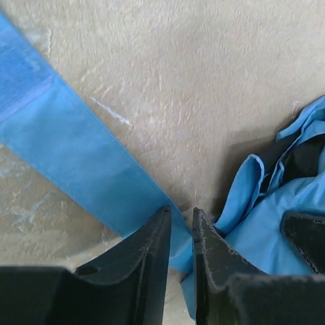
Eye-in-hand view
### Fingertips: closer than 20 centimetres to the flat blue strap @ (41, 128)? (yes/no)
Yes.

